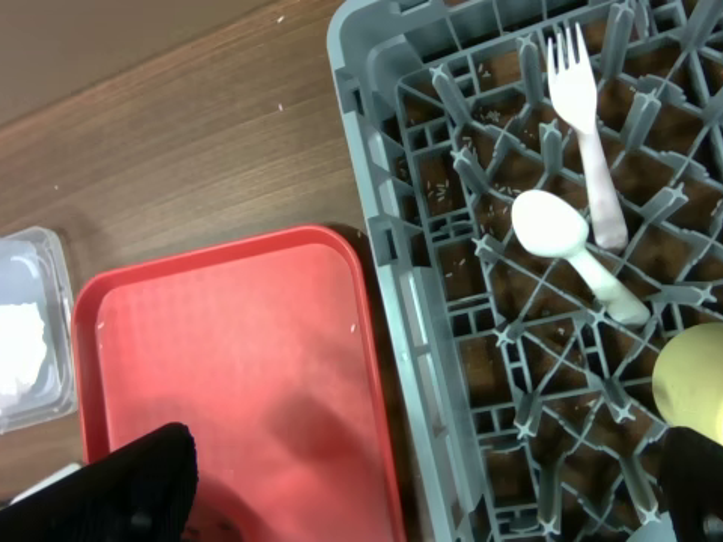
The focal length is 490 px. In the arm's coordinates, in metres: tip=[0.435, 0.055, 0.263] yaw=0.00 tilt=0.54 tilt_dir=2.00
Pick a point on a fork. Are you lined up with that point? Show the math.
Fork: at (571, 70)
Going straight down, the gripper lands at: (517, 342)
Error right in the image: about 0.035 m
Error up in the image: about 0.156 m
Image right, in the arm's axes = (cos(yaw), sin(yaw)) = (cos(0.00), sin(0.00)) = (1.000, 0.000)
Image up, in the arm's axes = (-sin(yaw), cos(yaw)) = (0.000, 1.000)
Move = error right * image right + error up * image up = 0.035 * (1.000, 0.000) + 0.156 * (0.000, 1.000) = (0.035, 0.156) m
Goal = tip + move = (0.435, 0.055) + (0.035, 0.156) = (0.470, 0.211) m
Distance to move = sqrt(0.035^2 + 0.156^2) = 0.160 m
Lined up (within 0.02 m)? 0.160 >= 0.02, so no
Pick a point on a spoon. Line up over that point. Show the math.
Spoon: at (550, 226)
Going straight down, the gripper lands at: (517, 342)
Error right in the image: about 0.023 m
Error up in the image: about 0.066 m
Image right, in the arm's axes = (cos(yaw), sin(yaw)) = (cos(0.00), sin(0.00)) = (1.000, 0.000)
Image up, in the arm's axes = (-sin(yaw), cos(yaw)) = (0.000, 1.000)
Move = error right * image right + error up * image up = 0.023 * (1.000, 0.000) + 0.066 * (0.000, 1.000) = (0.023, 0.066) m
Goal = tip + move = (0.435, 0.055) + (0.023, 0.066) = (0.458, 0.121) m
Distance to move = sqrt(0.023^2 + 0.066^2) = 0.070 m
Lined up already (within 0.02 m)? 0.070 >= 0.02, so no
